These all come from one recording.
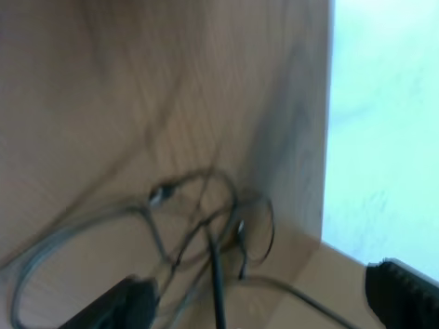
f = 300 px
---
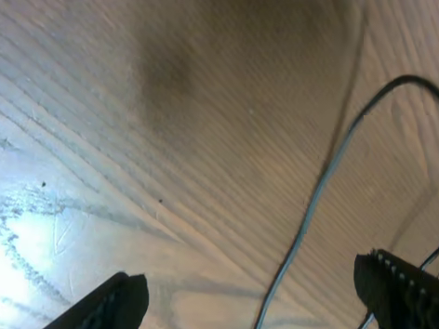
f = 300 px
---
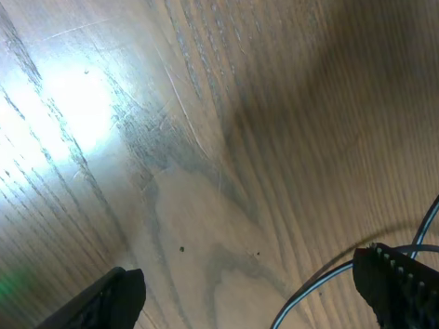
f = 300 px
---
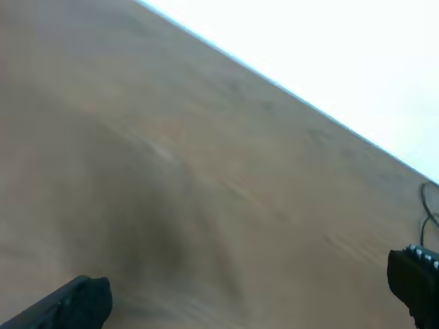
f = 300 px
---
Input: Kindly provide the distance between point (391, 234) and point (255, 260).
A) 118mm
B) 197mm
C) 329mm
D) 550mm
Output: C
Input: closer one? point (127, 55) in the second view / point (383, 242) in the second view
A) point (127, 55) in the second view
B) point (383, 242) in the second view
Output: A
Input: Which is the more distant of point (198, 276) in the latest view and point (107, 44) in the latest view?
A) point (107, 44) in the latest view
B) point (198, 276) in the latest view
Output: A
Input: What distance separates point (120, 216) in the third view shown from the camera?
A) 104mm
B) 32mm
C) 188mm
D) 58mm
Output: C
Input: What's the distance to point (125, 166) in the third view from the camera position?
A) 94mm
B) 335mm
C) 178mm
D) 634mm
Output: C
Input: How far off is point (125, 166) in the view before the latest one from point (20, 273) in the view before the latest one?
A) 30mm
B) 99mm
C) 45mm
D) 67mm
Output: B
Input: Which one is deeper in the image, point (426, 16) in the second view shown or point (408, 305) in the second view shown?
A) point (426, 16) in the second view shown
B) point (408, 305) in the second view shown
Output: A
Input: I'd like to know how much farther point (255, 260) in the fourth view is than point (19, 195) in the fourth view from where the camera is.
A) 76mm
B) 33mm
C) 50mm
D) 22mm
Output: A
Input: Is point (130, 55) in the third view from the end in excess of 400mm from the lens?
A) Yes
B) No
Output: B
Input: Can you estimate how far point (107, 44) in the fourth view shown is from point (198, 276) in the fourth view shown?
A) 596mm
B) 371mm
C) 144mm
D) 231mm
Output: B
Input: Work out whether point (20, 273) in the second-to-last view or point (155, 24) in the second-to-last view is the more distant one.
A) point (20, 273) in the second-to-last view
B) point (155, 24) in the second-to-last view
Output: A
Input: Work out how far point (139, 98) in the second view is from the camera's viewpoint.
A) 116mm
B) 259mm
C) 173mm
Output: C
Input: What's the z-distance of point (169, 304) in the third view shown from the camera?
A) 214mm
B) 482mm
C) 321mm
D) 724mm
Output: A
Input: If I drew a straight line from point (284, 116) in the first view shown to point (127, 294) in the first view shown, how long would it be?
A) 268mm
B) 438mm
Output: B
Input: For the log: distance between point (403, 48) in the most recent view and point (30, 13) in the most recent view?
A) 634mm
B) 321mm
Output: A
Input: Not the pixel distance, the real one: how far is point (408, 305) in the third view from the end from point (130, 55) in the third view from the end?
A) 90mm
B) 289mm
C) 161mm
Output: C
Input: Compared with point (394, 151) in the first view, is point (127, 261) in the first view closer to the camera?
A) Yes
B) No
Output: A
